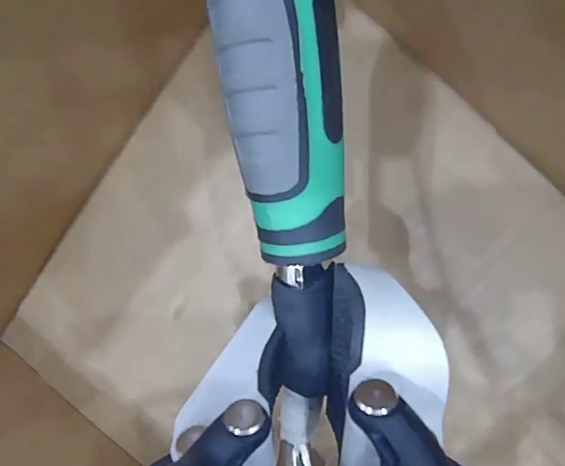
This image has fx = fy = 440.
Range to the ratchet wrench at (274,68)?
8.4cm.
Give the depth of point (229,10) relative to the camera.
8.2cm.
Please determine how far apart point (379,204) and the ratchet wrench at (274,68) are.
10.5cm.
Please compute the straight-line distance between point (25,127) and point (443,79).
14.8cm.
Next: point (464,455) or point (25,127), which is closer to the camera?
Point (25,127).
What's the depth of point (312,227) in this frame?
10.5cm.
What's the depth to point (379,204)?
17.9cm.
